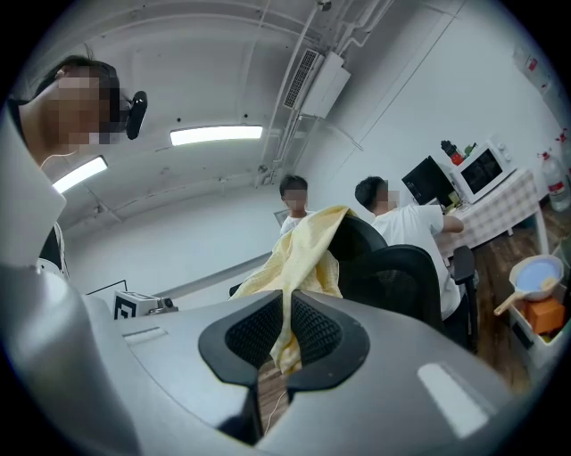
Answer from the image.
Could you estimate how far the point at (223,188) is from the camera, in m? Answer: 2.61 metres
Which object has the greater depth, the point at (233,155) or the point at (226,105)? Answer: the point at (233,155)
How much distance lies between the point at (342,163) and the point at (230,116), point to point, in m? Answer: 2.11 metres
